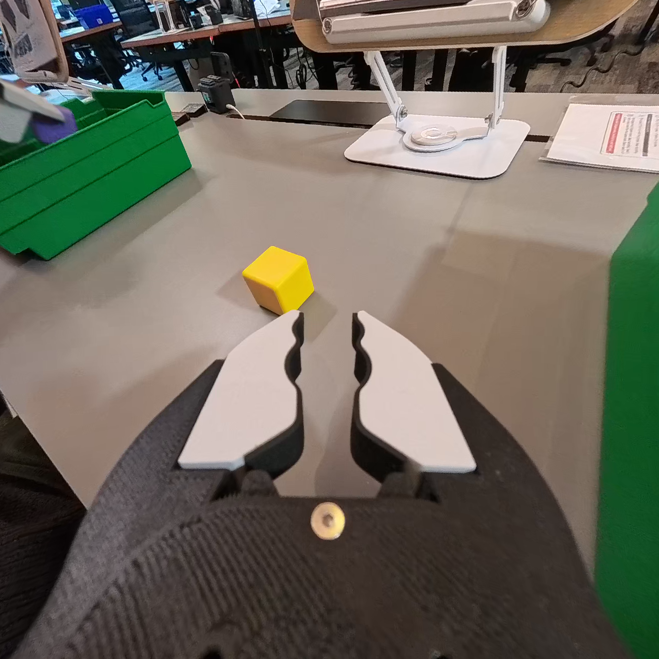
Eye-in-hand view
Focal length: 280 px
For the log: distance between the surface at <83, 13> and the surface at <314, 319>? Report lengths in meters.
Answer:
Best guess: 4.881 meters.
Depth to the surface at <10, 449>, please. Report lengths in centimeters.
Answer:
The surface at <10, 449> sits about 27.5 centimeters away.
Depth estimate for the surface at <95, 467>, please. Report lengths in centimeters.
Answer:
Maybe 19.7 centimeters.
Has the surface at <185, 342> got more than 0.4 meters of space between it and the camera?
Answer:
No.
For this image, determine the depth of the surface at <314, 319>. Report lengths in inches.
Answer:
The camera is 9.7 inches from the surface at <314, 319>.
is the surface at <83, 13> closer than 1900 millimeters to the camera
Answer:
No.
